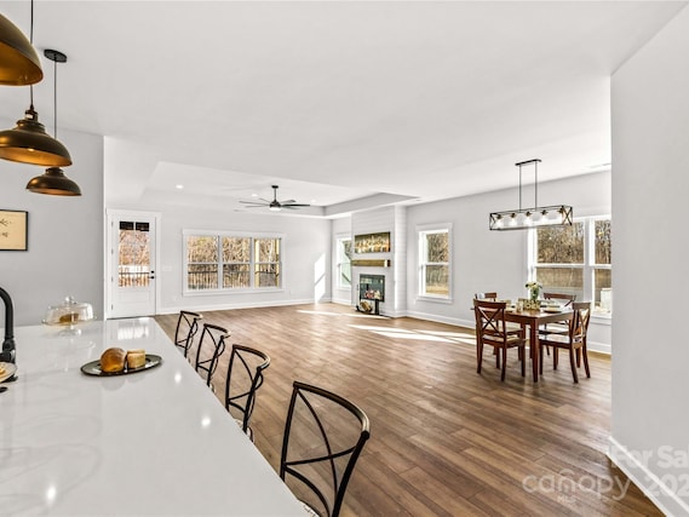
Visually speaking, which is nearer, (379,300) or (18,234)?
(18,234)

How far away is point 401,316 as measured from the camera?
880 centimetres

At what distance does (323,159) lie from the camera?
15.6ft

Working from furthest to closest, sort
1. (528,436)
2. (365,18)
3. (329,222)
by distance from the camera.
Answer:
(329,222), (528,436), (365,18)

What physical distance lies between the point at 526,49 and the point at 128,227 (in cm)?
879

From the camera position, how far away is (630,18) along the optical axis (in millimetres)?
1999

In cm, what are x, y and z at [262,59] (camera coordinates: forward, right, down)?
(243, -54, -130)

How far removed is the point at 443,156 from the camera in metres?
4.61

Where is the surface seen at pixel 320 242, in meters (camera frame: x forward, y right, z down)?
(11.52, -0.75, -0.49)

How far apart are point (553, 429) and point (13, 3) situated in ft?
14.6

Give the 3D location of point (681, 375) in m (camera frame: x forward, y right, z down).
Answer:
(1.94, 1.78, 0.62)

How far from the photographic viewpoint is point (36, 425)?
1172 millimetres

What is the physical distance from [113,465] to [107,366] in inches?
34.6

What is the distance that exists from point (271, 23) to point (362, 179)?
3922 millimetres

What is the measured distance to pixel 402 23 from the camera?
2049 mm

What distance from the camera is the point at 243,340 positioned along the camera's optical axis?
6200 mm

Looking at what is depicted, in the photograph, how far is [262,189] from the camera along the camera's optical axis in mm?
7818

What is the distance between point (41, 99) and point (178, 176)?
372 cm

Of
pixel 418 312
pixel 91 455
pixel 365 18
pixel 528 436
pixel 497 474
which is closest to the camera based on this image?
pixel 91 455

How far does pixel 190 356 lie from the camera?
17.6 ft

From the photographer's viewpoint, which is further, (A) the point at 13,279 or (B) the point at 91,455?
(A) the point at 13,279

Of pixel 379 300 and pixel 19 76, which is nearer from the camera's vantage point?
pixel 19 76

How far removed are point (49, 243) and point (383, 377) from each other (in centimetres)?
368
